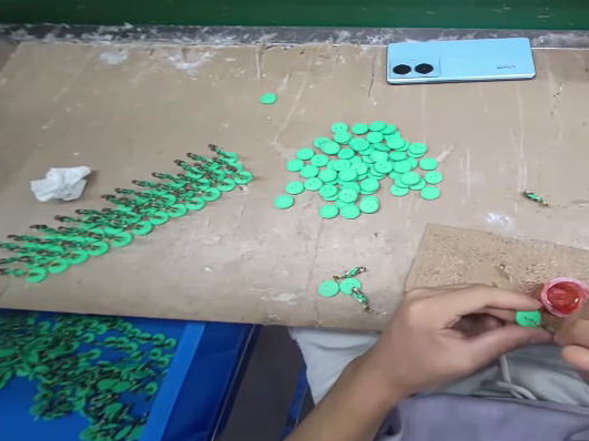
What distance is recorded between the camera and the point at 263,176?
1.256ft

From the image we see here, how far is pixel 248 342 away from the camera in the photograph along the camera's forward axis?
57.7 centimetres

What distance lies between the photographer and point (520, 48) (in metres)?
0.309

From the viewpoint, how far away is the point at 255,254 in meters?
0.361

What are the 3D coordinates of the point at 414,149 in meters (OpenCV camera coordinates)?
(0.112, -0.092, 0.328)

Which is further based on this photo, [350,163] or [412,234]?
[350,163]

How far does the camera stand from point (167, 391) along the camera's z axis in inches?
18.62

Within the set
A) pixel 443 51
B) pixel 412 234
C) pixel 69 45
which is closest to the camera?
pixel 412 234

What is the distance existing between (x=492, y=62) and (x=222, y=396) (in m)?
0.644

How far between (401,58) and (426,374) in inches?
15.54

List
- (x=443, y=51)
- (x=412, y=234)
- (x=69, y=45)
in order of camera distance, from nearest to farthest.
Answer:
(x=412, y=234) < (x=443, y=51) < (x=69, y=45)

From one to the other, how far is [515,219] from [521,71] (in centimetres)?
21.7

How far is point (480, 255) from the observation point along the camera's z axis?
0.909ft

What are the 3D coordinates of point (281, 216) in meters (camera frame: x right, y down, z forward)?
(-0.010, -0.006, 0.364)

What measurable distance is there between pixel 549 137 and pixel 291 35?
1.128 feet

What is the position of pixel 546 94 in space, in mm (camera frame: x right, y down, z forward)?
(251, -174, 294)

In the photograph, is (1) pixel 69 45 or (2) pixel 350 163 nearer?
(2) pixel 350 163

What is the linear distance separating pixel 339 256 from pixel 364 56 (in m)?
0.300

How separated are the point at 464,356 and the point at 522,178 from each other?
0.207 meters

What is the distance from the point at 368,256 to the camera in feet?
1.044

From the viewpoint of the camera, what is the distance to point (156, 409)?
0.473m

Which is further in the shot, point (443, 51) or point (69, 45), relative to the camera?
point (69, 45)

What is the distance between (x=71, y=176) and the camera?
44.1 cm
